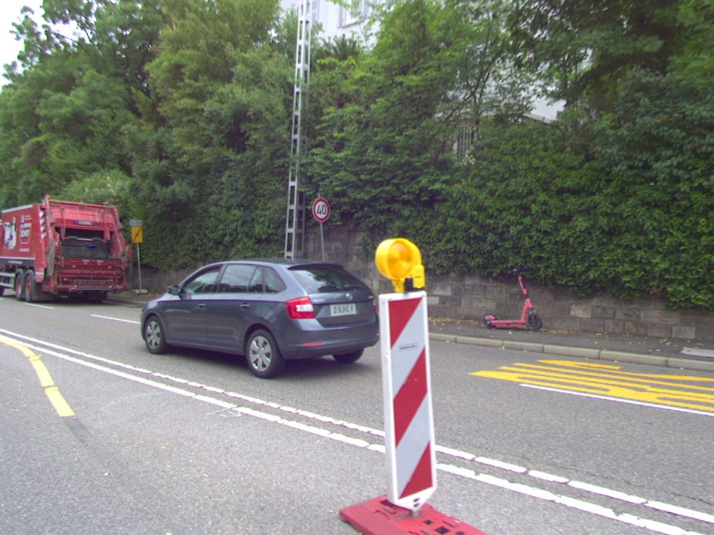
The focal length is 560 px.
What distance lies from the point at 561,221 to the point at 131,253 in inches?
552

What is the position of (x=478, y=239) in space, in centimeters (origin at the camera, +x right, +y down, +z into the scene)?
(254, -58, 1170)

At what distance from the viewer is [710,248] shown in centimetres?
890

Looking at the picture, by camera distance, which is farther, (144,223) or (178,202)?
(144,223)

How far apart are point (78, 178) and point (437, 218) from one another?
20.9 m

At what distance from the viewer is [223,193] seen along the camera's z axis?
17697 mm

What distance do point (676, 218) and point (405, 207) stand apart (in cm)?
581

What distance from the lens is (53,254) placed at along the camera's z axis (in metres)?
17.6

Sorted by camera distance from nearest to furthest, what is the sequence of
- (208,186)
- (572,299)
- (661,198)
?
(661,198), (572,299), (208,186)

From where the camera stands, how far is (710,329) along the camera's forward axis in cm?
929

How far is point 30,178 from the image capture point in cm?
3154

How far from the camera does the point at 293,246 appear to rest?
1620 centimetres

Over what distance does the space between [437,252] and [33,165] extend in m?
26.9

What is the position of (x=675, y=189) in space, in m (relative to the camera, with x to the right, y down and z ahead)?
(5.18, -1.24, 9.10)

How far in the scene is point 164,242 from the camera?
21.2m

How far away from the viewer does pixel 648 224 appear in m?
9.27

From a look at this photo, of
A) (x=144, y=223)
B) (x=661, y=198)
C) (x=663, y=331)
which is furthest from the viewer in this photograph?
(x=144, y=223)

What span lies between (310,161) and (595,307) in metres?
8.25

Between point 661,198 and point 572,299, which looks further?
point 572,299

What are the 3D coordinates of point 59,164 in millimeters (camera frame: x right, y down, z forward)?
(-14991, -5068, 27606)

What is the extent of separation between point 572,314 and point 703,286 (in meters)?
2.29

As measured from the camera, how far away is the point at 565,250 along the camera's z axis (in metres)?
10.4

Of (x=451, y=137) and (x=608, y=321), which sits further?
(x=451, y=137)
